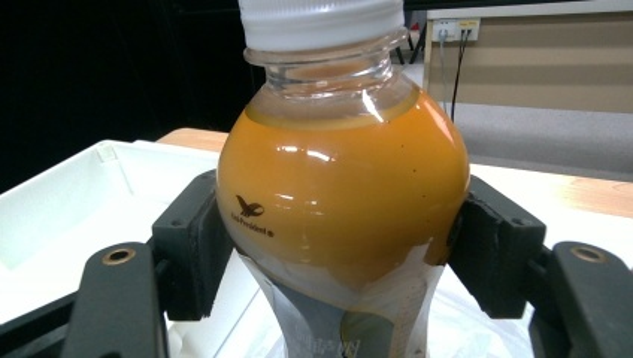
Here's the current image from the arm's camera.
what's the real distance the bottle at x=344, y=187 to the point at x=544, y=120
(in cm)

228.8 cm.

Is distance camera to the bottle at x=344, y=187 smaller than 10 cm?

Yes.

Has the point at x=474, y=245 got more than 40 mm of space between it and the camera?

Yes.

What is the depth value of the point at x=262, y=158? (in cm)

6.8 cm.

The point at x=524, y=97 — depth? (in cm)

131.7 cm.

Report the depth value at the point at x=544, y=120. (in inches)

74.3 in.

